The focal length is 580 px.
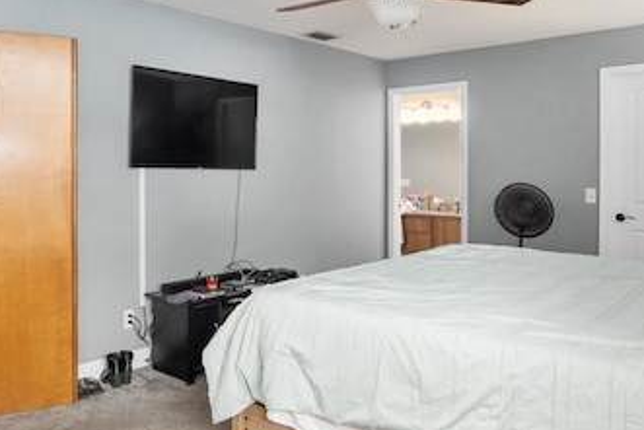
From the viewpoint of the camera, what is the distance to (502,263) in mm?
3154

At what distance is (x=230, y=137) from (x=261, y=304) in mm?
2200

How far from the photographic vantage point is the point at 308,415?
2.21m

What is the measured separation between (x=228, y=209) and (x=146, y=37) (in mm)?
1423

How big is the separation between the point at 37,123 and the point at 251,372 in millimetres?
1795

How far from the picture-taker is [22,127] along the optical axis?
2911 mm

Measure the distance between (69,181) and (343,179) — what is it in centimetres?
291

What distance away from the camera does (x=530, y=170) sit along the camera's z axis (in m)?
5.08

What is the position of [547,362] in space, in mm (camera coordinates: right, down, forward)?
(620, 403, 1732)

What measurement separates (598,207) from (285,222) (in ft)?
8.18

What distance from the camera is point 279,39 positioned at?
4.72 metres

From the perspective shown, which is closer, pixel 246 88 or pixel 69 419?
pixel 69 419

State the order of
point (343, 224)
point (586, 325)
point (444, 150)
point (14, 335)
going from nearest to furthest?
point (586, 325) → point (14, 335) → point (343, 224) → point (444, 150)

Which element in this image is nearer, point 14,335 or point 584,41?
point 14,335

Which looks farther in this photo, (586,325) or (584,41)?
(584,41)

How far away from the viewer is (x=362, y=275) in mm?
2759

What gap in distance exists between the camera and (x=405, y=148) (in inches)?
300

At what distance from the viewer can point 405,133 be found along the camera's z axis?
7601 millimetres

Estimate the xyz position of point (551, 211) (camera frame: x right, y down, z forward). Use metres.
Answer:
(1.67, -0.05, 4.46)

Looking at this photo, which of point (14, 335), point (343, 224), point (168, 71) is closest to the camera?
point (14, 335)

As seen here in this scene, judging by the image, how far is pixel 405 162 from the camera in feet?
24.9

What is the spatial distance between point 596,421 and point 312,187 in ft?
12.2

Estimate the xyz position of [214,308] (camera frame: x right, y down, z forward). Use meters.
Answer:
(-0.69, 0.58, 3.68)
